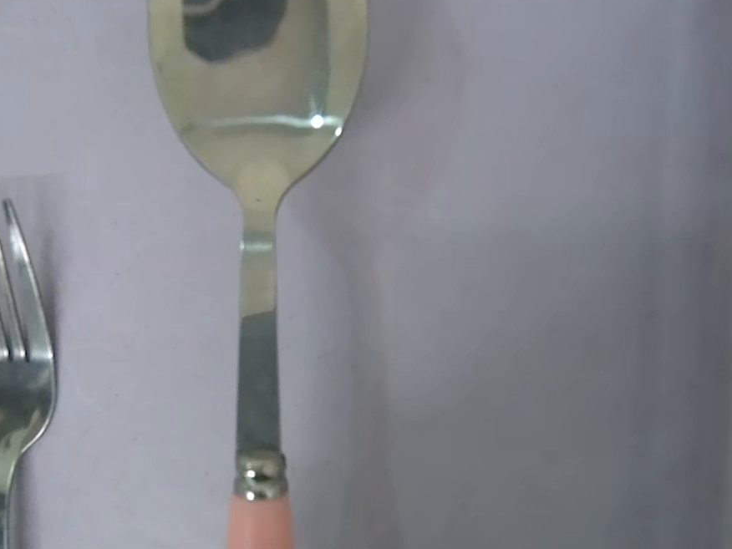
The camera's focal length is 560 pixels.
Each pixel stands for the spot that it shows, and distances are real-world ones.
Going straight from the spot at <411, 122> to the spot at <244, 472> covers 6.9 centimetres.
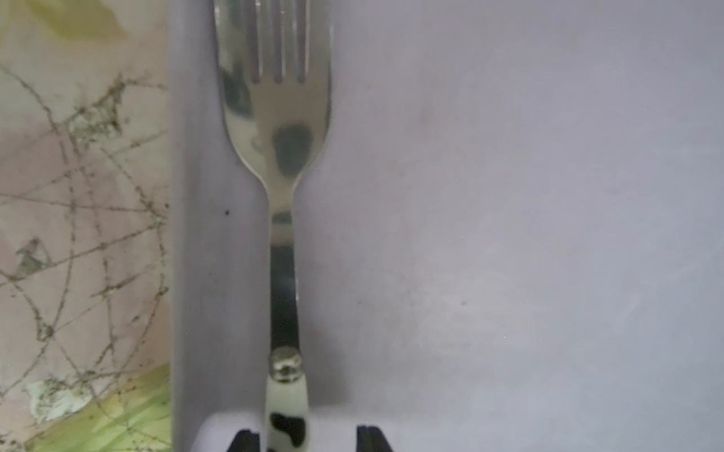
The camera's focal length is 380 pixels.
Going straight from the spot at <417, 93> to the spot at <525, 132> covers 2.7 centimetres.
